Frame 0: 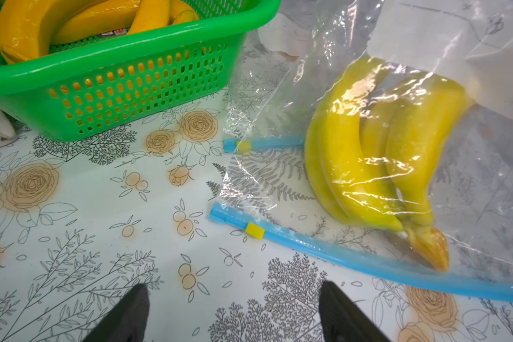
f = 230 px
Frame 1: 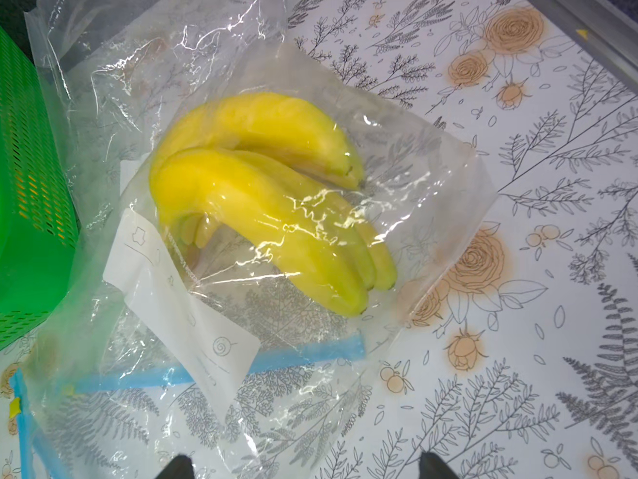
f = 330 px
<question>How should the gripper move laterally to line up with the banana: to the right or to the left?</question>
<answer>left</answer>
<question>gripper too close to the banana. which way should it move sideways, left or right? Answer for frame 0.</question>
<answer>left</answer>
